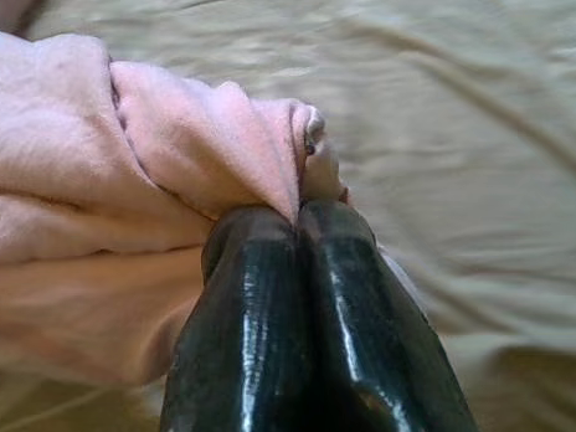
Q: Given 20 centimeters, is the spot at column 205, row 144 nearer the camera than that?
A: yes
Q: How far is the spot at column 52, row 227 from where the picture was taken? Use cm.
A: 11.2 centimeters
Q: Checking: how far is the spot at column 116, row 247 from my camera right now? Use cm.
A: 11.2 centimeters
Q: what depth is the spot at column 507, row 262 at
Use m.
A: 0.316 meters
